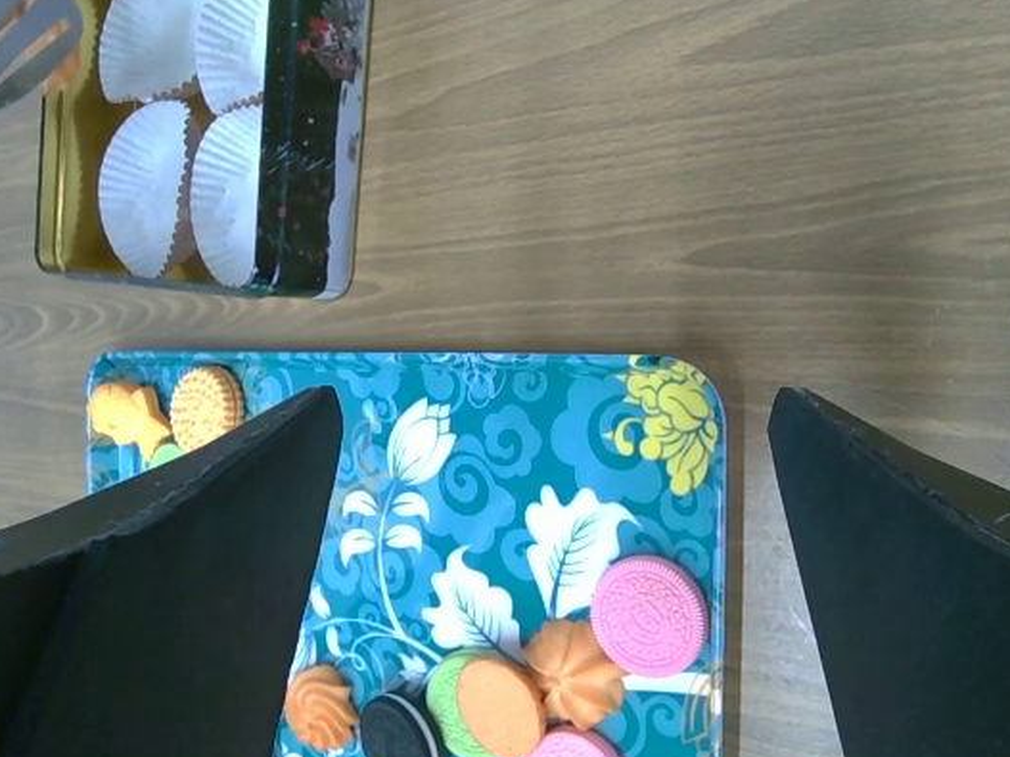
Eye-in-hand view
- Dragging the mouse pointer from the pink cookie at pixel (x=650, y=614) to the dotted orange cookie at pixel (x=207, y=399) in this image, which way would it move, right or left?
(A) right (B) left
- B
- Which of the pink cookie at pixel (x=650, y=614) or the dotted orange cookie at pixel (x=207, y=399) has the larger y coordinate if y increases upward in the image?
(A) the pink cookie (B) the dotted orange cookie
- B
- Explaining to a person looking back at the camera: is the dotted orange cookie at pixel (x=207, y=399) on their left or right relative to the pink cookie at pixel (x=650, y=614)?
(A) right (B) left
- A
